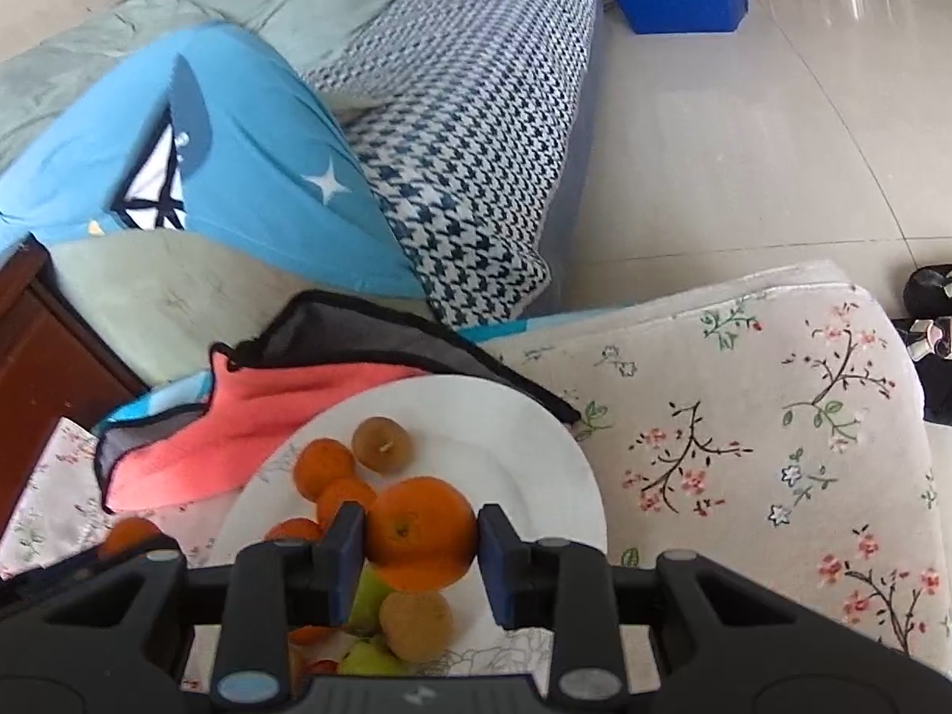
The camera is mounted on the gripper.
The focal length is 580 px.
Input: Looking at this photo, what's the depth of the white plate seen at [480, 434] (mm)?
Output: I'd say 265 millimetres.
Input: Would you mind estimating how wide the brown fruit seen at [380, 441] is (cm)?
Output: Maybe 3.0 centimetres.
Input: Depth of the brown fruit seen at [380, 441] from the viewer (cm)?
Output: Maybe 26.9 centimetres.
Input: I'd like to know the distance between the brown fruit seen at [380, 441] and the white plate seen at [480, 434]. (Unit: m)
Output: Around 0.046 metres, point to point.
